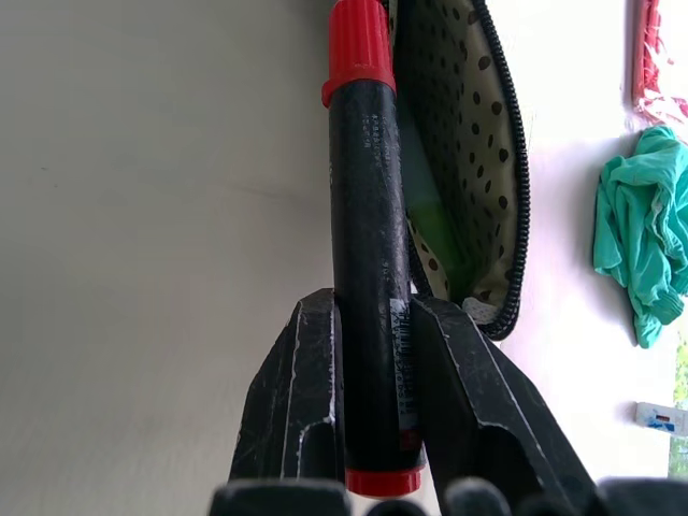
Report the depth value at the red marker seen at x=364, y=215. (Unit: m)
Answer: 0.096 m
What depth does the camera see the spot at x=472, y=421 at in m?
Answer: 0.059 m
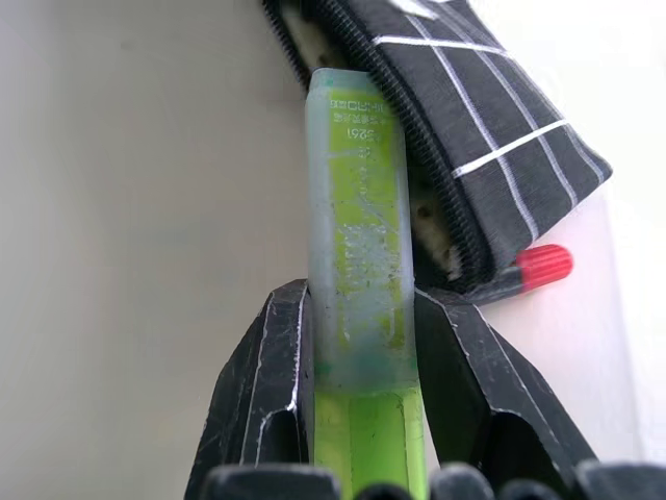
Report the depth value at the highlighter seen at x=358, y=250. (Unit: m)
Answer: 0.093 m
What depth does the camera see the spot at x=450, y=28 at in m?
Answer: 0.127 m
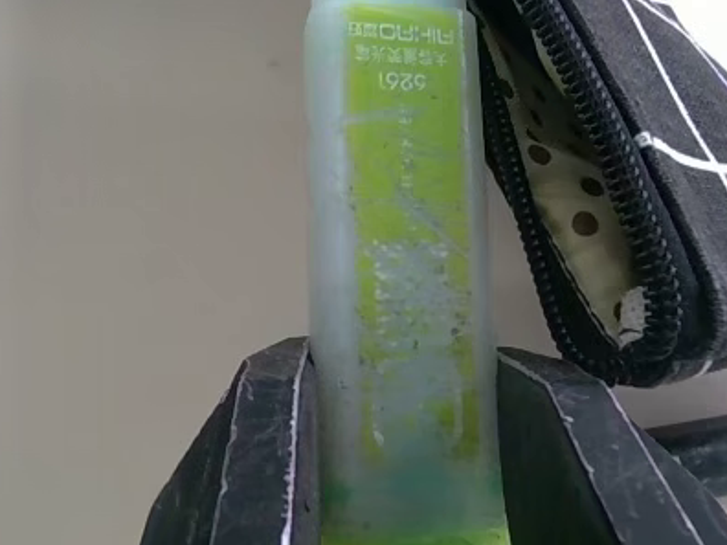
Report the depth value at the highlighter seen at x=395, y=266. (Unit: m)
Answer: 0.095 m
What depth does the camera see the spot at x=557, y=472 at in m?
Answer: 0.072 m
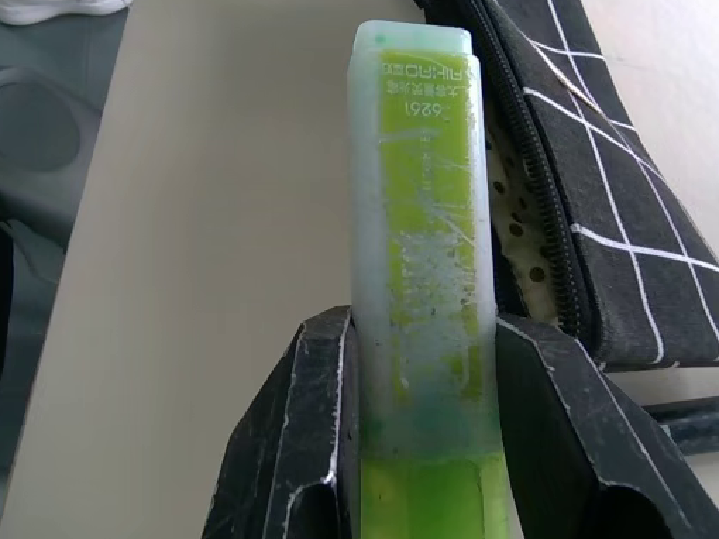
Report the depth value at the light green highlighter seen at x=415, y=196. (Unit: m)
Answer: 0.096 m
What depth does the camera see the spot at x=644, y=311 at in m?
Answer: 0.146 m
